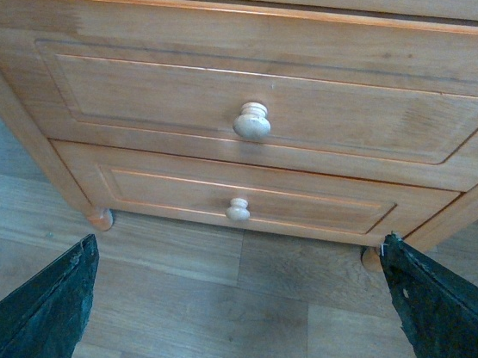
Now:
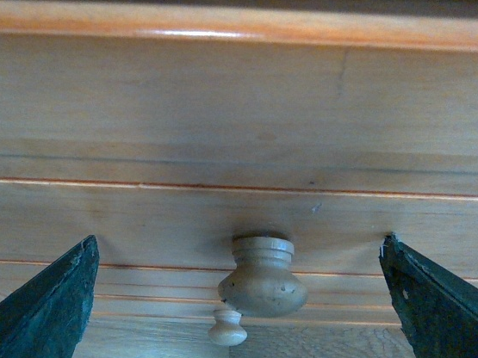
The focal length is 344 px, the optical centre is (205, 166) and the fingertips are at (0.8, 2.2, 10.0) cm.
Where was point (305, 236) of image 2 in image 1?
[275, 106]
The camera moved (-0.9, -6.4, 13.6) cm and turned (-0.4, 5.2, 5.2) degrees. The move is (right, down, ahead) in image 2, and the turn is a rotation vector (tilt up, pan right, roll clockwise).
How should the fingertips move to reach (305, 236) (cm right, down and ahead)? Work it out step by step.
Same point in image 1: (275, 106)
Lens distortion: small
Without the rotation = (275, 106) rotated by (0.4, -5.2, -5.2) degrees = (237, 100)
Disparity in y = 100 − 236 = -136 px
Pixels from centre = 100 − 166 = -66 px
Depth = (focal length × move down − pixels from centre × move ahead) / disparity = (344 × (-6.4) − (-66) × 13.6) / (-136) = (-2201.6 − (-897.6)) / (-136) = -1304 / (-136) = 9.6 cm
Right of the camera = (x − centre x) × depth / focal length = (305 − 205) × 9.6 / 344 = 2.8 cm
Down from the camera = (y − centre y) × depth / focal length = (236 − 166) × 9.6 / 344 = 2.0 cm
From the fingertips = (right, down, depth) − fingertips = (2.8, 2.0, 9.6) − (0.8, 2.2, 10.0) = (2.0, -0.2, -0.4) cm
Between the fingers? yes
